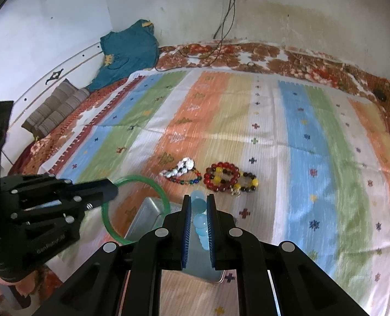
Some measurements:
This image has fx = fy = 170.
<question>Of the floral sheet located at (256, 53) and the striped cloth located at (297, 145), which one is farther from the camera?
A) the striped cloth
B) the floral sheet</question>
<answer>B)</answer>
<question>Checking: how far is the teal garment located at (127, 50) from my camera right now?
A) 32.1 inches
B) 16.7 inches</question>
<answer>A)</answer>
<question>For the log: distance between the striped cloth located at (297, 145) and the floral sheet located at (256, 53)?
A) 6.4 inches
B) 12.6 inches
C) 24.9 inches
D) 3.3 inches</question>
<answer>C)</answer>
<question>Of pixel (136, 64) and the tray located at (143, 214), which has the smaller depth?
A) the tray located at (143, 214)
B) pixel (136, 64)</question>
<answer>A)</answer>
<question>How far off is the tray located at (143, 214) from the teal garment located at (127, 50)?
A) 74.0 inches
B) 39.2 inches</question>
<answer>B)</answer>
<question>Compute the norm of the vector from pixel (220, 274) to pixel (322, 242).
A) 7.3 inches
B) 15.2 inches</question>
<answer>A)</answer>
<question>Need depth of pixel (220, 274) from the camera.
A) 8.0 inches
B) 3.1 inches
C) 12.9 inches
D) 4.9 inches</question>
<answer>A)</answer>
